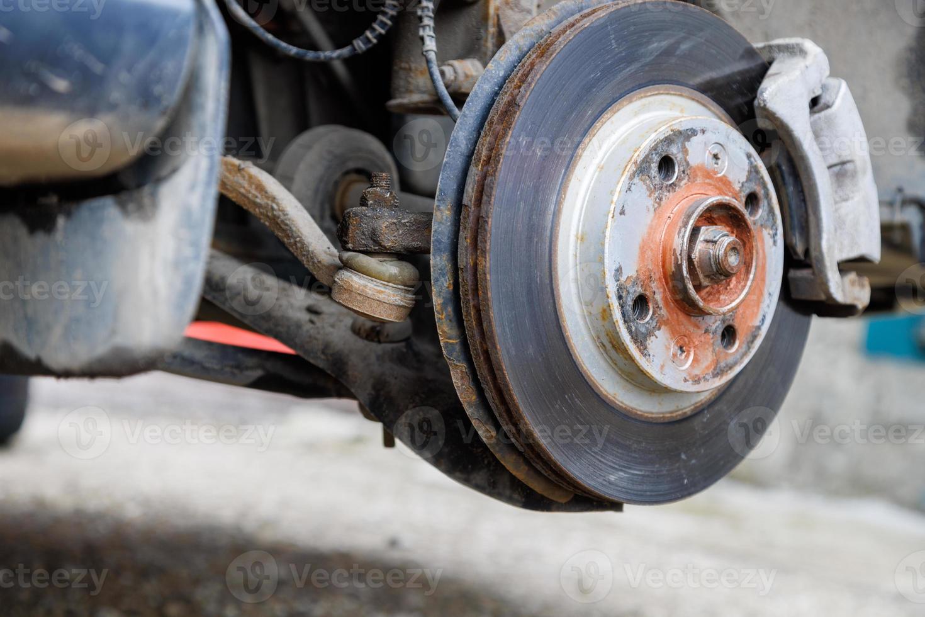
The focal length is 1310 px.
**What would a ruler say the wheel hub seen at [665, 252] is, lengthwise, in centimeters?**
About 17.1 centimeters.

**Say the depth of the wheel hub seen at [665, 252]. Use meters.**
Around 0.673 meters.

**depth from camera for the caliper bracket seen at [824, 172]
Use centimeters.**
Estimated at 74.4 centimeters.

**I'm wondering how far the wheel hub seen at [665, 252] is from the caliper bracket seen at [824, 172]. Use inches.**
About 5.2 inches.

